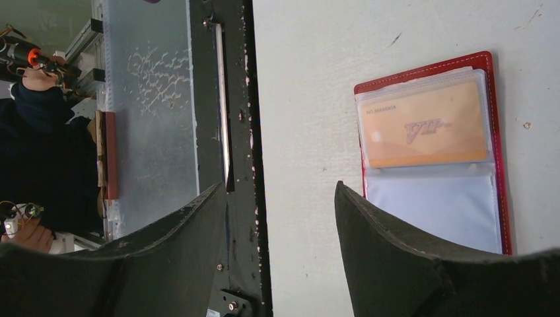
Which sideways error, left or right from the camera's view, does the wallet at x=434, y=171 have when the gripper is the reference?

right

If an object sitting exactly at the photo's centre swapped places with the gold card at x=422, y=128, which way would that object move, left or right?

right

